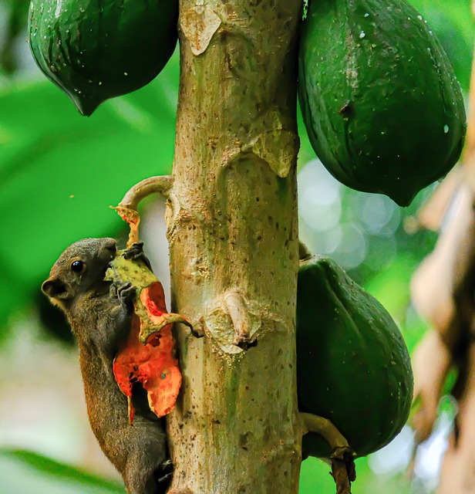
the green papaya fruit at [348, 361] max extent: 4.6 inches.
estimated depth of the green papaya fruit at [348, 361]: 24.0 inches.
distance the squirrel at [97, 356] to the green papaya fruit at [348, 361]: 7.2 inches.
